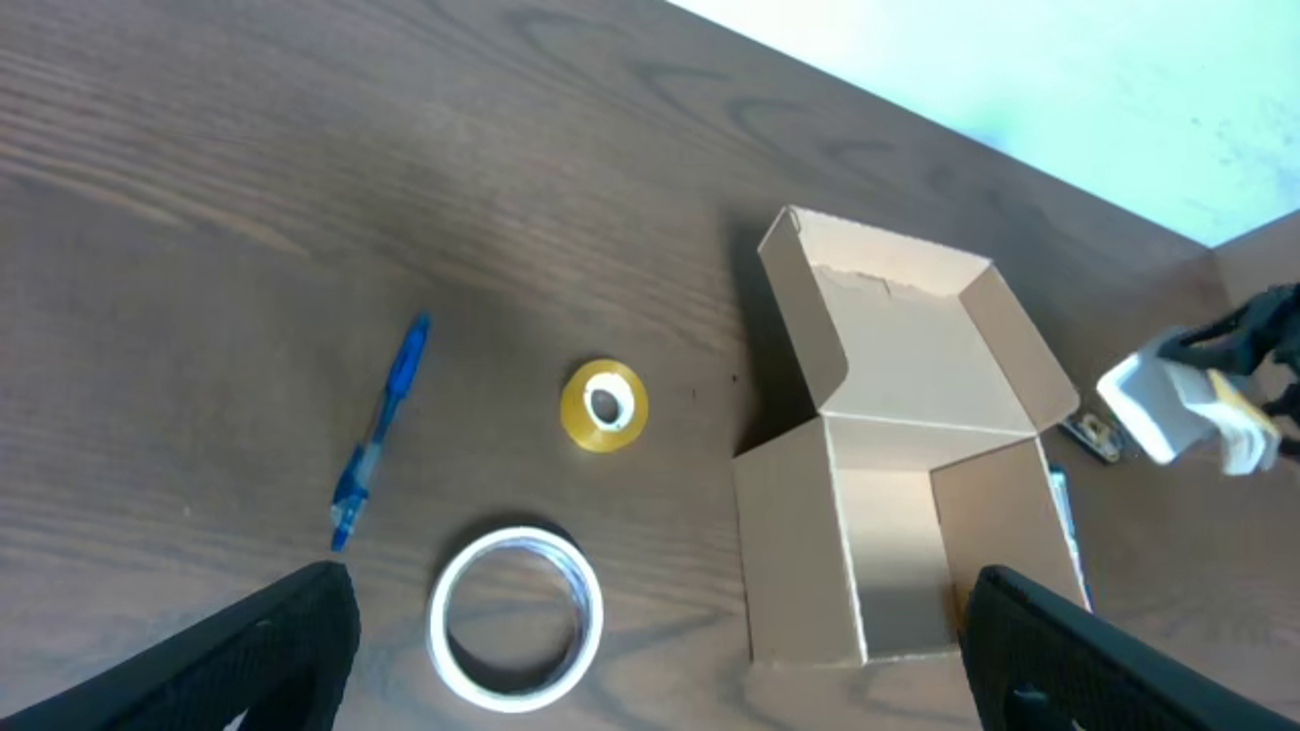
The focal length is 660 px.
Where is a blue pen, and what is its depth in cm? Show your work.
Location: (350, 494)
Endpoints: (331, 545), (424, 313)
Size in pixels = √((424 - 331)² + (545 - 313)²) = 250 px
Real size ≈ 13.9 cm
Depth = focal length · real size / size in pixels = 660 · 13.9 / 250 = 36.7 cm
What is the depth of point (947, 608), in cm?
49.0
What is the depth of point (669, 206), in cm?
51.9
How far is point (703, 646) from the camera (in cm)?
40.2
